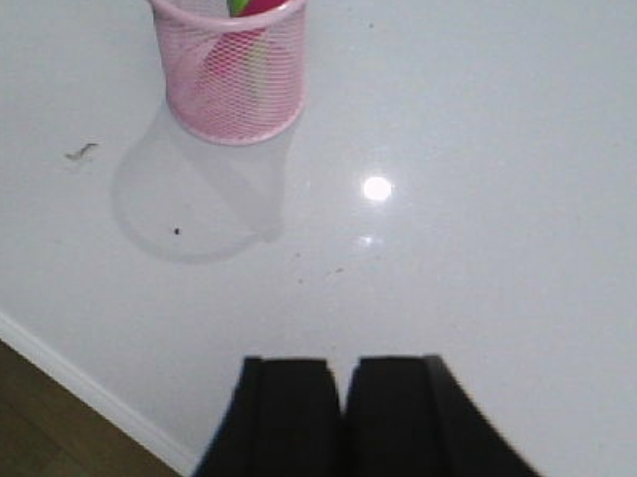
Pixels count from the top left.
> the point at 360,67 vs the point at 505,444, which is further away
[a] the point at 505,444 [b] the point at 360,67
[b] the point at 360,67
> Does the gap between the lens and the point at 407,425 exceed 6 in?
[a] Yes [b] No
[b] No
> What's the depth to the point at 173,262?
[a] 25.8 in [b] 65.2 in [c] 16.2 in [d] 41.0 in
[c] 16.2 in
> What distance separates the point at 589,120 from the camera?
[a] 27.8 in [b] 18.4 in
[b] 18.4 in
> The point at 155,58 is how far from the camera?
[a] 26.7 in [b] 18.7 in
[b] 18.7 in
